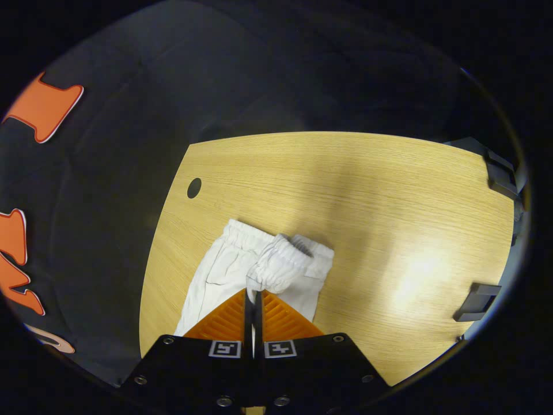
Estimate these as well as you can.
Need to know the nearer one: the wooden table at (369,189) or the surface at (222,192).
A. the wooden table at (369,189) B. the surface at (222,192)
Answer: A
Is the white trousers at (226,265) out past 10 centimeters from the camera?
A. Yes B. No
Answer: A
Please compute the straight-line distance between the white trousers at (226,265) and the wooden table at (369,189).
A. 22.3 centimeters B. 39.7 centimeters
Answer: A
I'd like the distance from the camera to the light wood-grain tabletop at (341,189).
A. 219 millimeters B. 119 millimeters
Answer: A
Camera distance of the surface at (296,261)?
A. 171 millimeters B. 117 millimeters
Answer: A
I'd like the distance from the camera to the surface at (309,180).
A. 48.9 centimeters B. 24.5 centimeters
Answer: B
